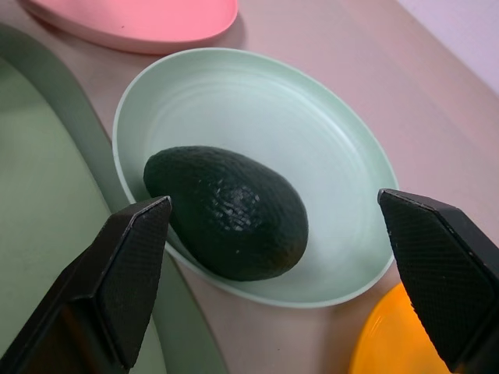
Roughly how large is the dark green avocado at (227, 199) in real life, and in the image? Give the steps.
Real size ≈ 7.3 cm
Endpoints: (192, 146), (278, 276)
Size in pixels = √((278 - 192)² + (276 - 146)²) = 156 px
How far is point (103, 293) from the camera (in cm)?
5.8
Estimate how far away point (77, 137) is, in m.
0.171
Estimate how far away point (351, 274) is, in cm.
17.5
